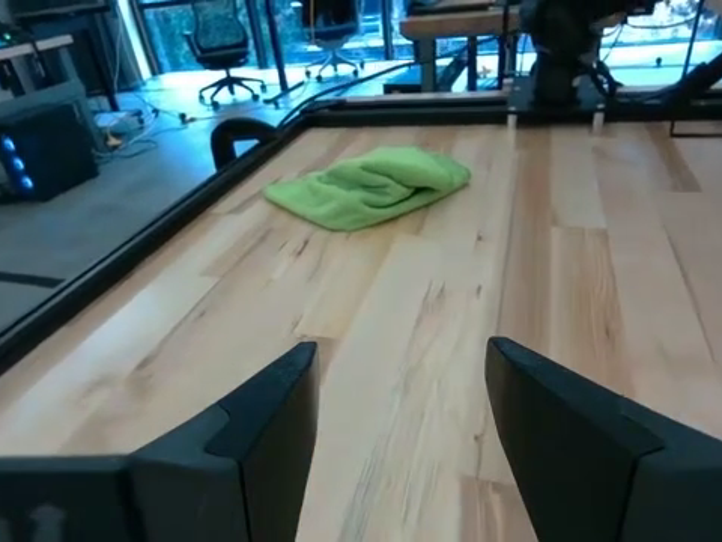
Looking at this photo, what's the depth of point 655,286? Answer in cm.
Approximately 34.2 cm.
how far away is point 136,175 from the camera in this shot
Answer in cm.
The depth is 325.2 cm.
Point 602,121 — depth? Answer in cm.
I'd estimate 64.1 cm.
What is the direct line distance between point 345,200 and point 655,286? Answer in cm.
Roughly 26.3 cm.
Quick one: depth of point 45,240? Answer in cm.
Depth: 254.5 cm.
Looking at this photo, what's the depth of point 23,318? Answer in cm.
Approximately 36.8 cm.
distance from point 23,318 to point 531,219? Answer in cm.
That's roughly 43.0 cm.
